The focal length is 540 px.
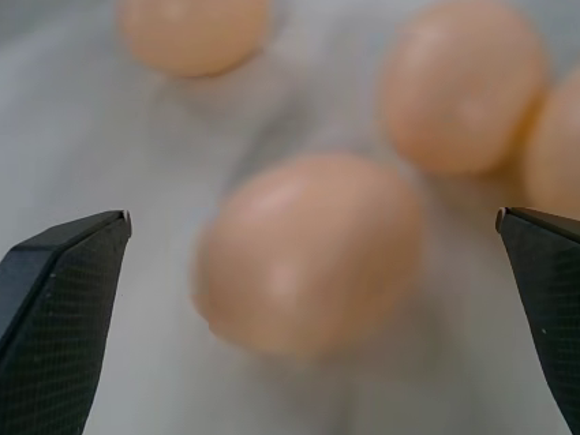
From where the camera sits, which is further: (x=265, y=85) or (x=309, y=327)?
(x=265, y=85)

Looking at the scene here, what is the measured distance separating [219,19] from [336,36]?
0.158ft

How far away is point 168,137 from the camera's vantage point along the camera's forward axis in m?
0.173

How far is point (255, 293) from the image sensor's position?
0.339 ft

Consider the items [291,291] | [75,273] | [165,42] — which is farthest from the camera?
[165,42]

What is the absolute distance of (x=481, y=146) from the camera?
11.7cm

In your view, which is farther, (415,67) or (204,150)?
(204,150)

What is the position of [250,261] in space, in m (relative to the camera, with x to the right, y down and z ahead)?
(-0.008, 0.008, 0.105)

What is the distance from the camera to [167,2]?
15.2 cm

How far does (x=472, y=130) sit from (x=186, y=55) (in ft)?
0.293

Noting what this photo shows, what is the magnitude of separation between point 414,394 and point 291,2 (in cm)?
15.1

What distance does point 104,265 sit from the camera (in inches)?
3.55

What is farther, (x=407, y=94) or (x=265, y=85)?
(x=265, y=85)

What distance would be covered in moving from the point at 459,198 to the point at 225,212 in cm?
5.9

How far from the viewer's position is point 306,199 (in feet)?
0.357

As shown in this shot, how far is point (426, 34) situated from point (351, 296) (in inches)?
2.36

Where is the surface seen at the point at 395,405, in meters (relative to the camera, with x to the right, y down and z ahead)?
(0.021, 0.038, 0.113)

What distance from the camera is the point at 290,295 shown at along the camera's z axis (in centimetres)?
10.2

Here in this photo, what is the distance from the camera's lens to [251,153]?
0.163m

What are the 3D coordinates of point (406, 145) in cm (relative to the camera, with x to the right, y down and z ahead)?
(2.6, -1.7, 12.3)

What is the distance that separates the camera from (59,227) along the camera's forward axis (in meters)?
0.088

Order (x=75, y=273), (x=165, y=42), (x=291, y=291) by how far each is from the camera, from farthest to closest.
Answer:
(x=165, y=42) → (x=291, y=291) → (x=75, y=273)

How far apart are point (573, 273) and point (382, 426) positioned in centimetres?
5.2
